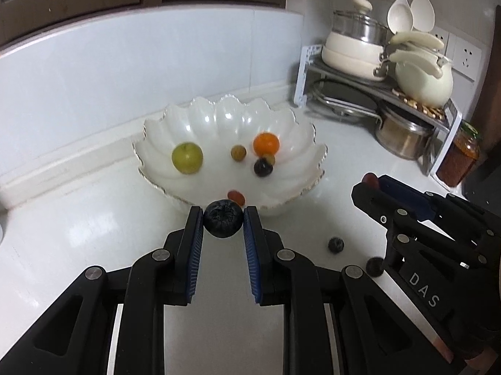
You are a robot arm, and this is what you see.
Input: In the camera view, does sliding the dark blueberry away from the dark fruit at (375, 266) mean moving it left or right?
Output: left
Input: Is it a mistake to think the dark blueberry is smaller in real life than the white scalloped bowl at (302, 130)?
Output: no
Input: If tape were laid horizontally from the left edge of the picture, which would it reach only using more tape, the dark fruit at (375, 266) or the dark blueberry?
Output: the dark fruit
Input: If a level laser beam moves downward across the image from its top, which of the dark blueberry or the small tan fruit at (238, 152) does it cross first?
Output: the small tan fruit
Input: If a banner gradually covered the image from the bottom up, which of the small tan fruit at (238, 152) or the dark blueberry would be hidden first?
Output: the dark blueberry
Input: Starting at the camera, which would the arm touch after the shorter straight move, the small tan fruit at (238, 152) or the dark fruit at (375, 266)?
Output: the dark fruit
